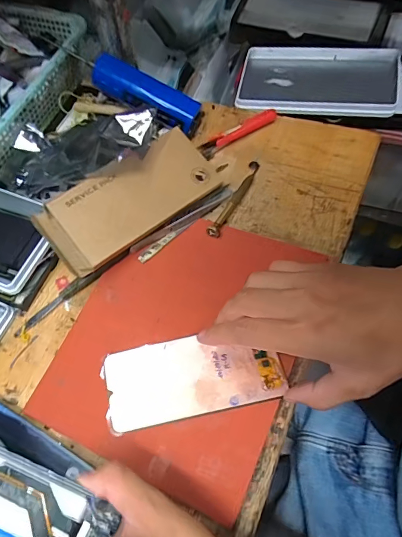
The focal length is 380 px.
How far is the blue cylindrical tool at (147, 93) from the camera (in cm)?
45.7
